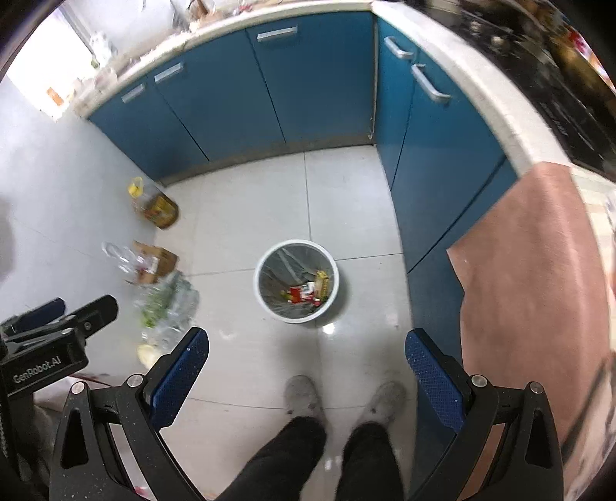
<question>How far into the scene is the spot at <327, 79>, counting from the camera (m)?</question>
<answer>0.708</answer>
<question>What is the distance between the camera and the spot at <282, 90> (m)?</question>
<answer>0.754</answer>
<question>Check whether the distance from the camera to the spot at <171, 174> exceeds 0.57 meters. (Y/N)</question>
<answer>Y</answer>
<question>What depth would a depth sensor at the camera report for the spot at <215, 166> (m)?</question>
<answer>1.183</answer>
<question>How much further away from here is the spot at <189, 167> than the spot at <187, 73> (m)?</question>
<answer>0.556</answer>
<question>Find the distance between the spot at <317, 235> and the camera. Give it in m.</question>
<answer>1.003</answer>
